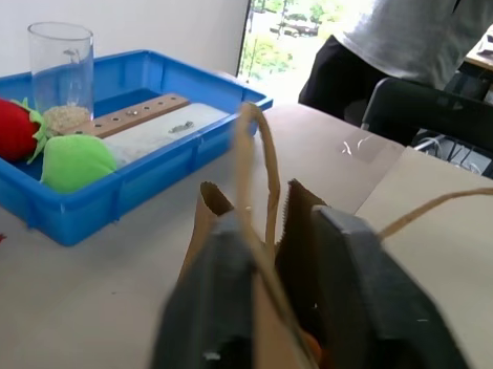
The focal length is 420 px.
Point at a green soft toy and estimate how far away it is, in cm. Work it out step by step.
Location: (77, 160)
Edges: (43, 163), (115, 163)
Size in pixels = 115 − 43 = 72 px
Physical size ≈ 6.1 cm
Depth = focal length × physical size / size in pixels = 420 × 6.1 / 72 = 35.6 cm
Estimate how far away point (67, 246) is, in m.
0.349
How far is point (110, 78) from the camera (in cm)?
60.1
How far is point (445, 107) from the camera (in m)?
1.092
